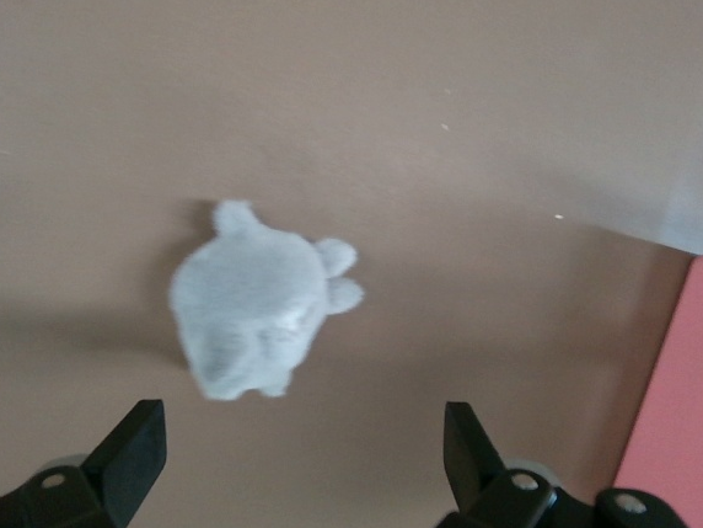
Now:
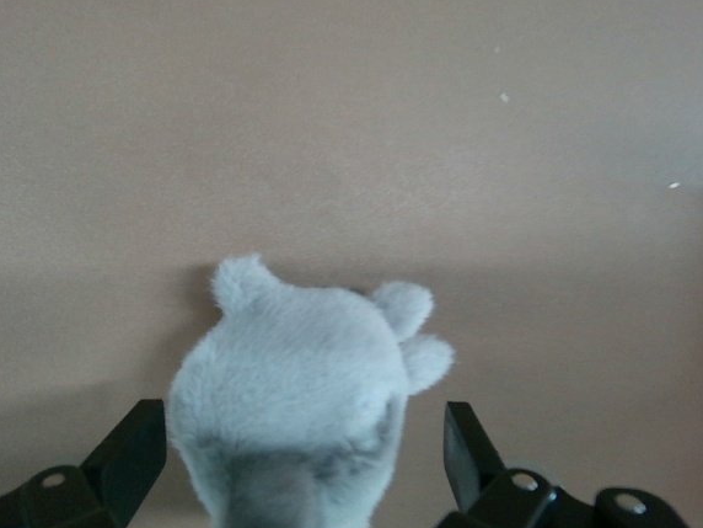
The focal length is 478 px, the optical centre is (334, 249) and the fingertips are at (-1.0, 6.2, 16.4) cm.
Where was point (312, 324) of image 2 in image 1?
[272, 250]
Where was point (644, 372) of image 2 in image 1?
[505, 341]
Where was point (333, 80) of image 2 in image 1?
[322, 90]
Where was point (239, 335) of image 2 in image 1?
[227, 248]
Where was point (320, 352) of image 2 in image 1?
[273, 268]
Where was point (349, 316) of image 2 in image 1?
[297, 252]
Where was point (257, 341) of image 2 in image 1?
[238, 254]
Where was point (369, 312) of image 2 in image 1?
[311, 252]
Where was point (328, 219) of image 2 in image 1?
[299, 187]
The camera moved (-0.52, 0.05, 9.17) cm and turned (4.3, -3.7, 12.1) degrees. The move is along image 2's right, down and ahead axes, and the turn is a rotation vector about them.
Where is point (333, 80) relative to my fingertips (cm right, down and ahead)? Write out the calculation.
Match in image 1: (322, 90)
Lens distortion: small
Without the rotation = (322, 90) rotated by (-4.3, 3.7, -12.1) degrees = (324, 132)
Parallax in y = 132 − 80 = 52 px
Pixels from centre = 132 − 249 = -117 px
Depth = (focal length × move down − pixels from centre × move ahead) / parallax = (478 × 0.05 − (-117) × 9.17) / 52 = (23.9 − (-1072.89)) / 52 = 1096.79 / 52 = 21.1 cm
Right of the camera = (x − centre x) × depth / focal length = (333 − 334) × 21.1 / 478 = 0.0 cm
Down from the camera = (y − centre y) × depth / focal length = (80 − 249) × 21.1 / 478 = -7.5 cm
Offset = (right, down, depth) − fingertips = (0.0, -7.5, 21.1) − (-1.0, 6.2, 16.4) = (1.0, -13.7, 4.7) cm
Between the fingers? no
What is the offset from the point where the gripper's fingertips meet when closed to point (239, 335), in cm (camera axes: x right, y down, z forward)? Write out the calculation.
Match in image 1: (227, 248)
Lens distortion: small
Without the rotation = (227, 248) rotated by (-4.3, 3.7, -12.1) degrees = (264, 303)
Parallax in y = 303 − 335 = -32 px
Pixels from centre = 303 − 249 = 54 px
Depth = (focal length × move down − pixels from centre × move ahead) / parallax = (478 × 0.05 − 54 × 9.17) / (-32) = (23.9 − 495.18) / (-32) = -471.28 / (-32) = 14.7 cm
Right of the camera = (x − centre x) × depth / focal length = (239 − 334) × 14.7 / 478 = -2.9 cm
Down from the camera = (y − centre y) × depth / focal length = (335 − 249) × 14.7 / 478 = 2.6 cm
Offset = (right, down, depth) − fingertips = (-2.9, 2.6, 14.7) − (-1.0, 6.2, 16.4) = (-1.9, -3.6, -1.7) cm
Between the fingers? no
